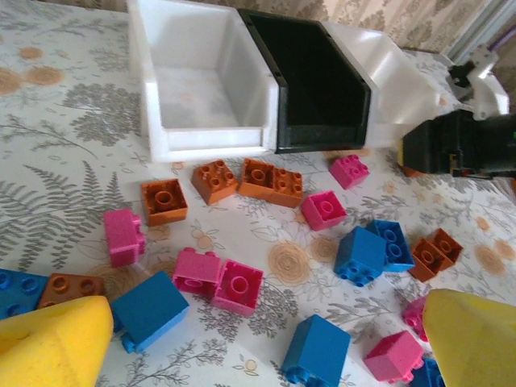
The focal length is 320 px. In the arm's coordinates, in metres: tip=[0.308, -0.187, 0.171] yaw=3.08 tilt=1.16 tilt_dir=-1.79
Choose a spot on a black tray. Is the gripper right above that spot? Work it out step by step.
Black tray: at (322, 140)
Going straight down, the gripper lands at: (193, 384)
Error right in the picture ≈ 0.106 m
Error up in the picture ≈ 0.229 m
Picture right, in the arm's axes = (cos(yaw), sin(yaw)) = (cos(3.08), sin(3.08)) = (-0.998, 0.062)
Picture up, in the arm's axes = (-sin(yaw), cos(yaw)) = (-0.062, -0.998)
Move = error right * picture right + error up * picture up = 0.106 * (-0.998, 0.062) + 0.229 * (-0.062, -0.998) = (-0.120, -0.222) m
New position = tip + move = (0.308, -0.187) + (-0.120, -0.222) = (0.188, -0.409) m
Distance to move = sqrt((-0.120)^2 + (-0.222)^2) = 0.252 m
Lined up (within 0.02 m)? 0.252 >= 0.02, so no
